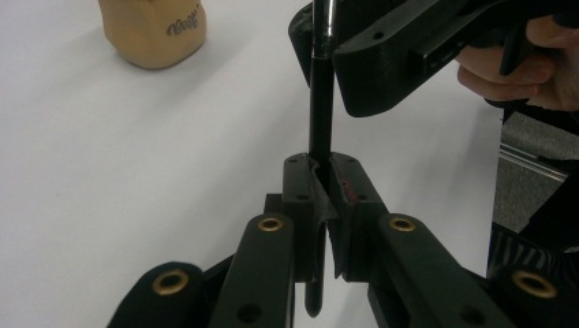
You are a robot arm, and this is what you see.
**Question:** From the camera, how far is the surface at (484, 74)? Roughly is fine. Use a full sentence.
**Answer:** The camera is separated from the surface at (484, 74) by 6 inches.

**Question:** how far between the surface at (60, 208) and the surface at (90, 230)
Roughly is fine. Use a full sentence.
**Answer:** The Euclidean distance from the surface at (60, 208) to the surface at (90, 230) measures 1 inch.

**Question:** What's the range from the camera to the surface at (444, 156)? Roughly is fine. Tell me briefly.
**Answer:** The camera depth at the surface at (444, 156) is 9 inches.

